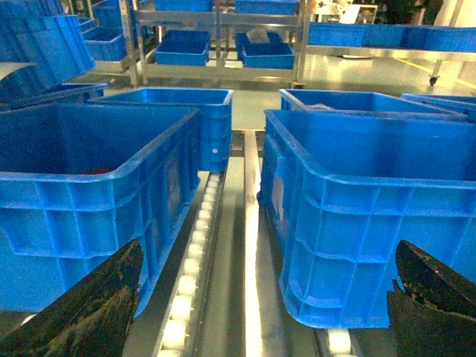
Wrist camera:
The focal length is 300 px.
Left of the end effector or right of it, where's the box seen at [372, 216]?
The box seen at [372, 216]? right.
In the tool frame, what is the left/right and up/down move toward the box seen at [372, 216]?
Move the gripper 9.7cm right and 7.8cm down.
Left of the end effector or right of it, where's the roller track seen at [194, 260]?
The roller track seen at [194, 260]? left.
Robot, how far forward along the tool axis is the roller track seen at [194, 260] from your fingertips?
23.2cm ahead.
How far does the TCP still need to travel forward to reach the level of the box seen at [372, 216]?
Close to 12.5cm.
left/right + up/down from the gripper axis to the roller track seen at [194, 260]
It's 7.8cm left and 23.5cm down.
